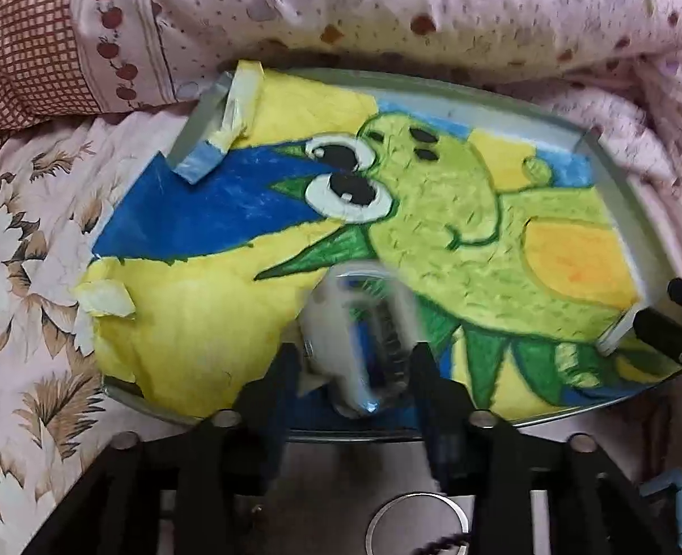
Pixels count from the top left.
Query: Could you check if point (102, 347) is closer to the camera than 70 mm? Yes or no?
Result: No.
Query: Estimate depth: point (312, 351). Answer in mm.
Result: 131 mm or so.
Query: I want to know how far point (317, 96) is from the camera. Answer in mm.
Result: Estimated at 247 mm.
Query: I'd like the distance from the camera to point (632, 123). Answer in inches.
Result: Somewhere near 10.4 in.
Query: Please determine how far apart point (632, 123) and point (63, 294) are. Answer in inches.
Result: The distance is about 21.3 in.
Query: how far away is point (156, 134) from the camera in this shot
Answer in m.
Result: I'd say 0.233 m.
